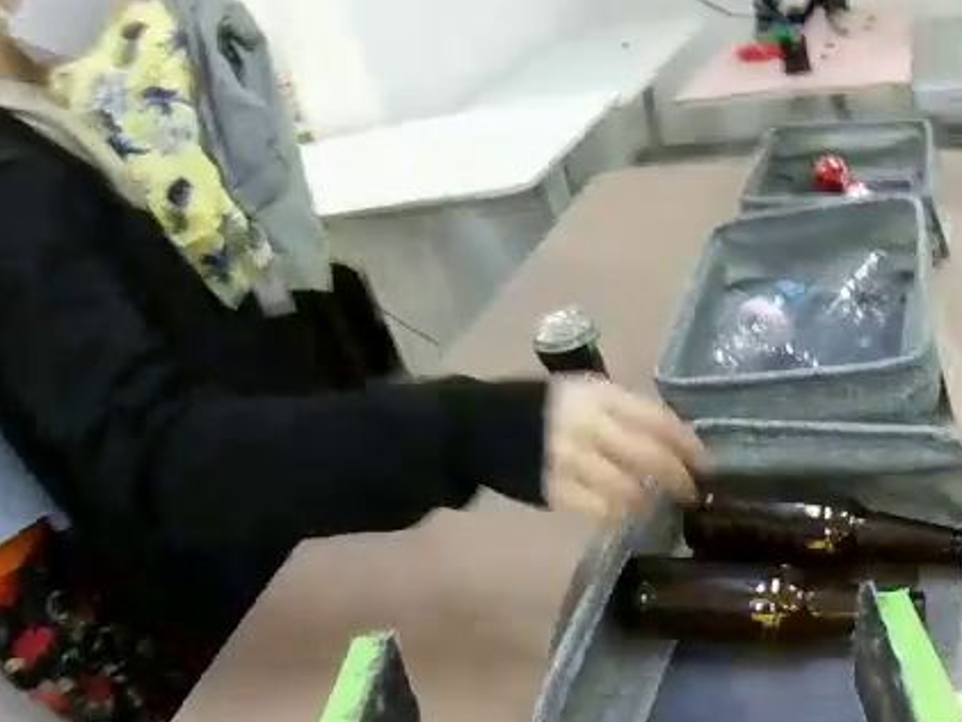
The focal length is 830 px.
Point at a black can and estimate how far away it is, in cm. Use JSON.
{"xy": [567, 339], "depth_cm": 65.3}
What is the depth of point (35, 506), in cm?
73.3
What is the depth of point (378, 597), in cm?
64.5
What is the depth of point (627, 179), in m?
1.266
